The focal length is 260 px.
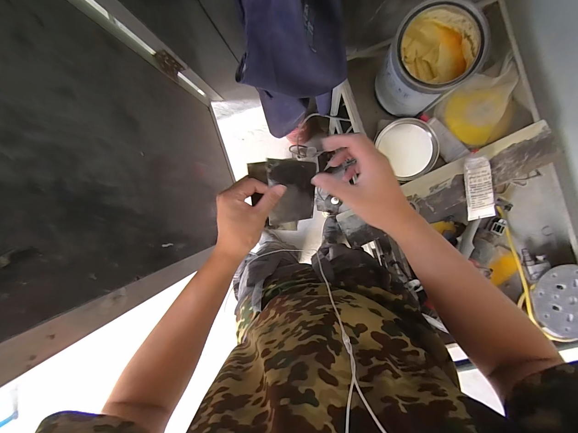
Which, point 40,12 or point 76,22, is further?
point 76,22

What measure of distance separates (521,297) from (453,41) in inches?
22.13

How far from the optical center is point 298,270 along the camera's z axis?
0.550 meters

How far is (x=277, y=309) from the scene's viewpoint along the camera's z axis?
40.4 cm

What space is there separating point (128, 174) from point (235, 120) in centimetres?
91.4

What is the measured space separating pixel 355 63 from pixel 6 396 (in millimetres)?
2574

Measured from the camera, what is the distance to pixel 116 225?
0.426 meters

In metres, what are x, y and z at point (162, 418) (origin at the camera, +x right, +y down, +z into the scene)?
(-0.160, 0.256, 0.336)

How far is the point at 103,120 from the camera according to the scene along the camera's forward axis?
481 millimetres

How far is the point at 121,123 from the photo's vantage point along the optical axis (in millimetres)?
531

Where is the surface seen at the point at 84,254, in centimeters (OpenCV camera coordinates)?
(-28.3, 5.3, 36.6)

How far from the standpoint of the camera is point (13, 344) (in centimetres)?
26.9

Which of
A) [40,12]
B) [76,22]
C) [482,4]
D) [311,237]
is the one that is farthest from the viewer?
[311,237]

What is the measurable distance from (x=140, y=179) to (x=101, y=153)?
0.096m

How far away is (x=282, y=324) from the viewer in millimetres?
350

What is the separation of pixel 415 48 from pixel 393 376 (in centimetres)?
59.2

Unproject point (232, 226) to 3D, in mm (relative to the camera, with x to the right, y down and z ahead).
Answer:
(-78, 14, 369)

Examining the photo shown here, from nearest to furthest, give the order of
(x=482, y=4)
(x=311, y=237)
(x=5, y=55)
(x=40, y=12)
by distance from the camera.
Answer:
(x=5, y=55) < (x=40, y=12) < (x=482, y=4) < (x=311, y=237)

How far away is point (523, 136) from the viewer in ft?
1.810

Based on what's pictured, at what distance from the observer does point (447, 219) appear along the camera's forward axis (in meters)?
0.628

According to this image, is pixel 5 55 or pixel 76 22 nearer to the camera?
pixel 5 55

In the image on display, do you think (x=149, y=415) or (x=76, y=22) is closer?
(x=149, y=415)

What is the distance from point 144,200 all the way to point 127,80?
0.301m
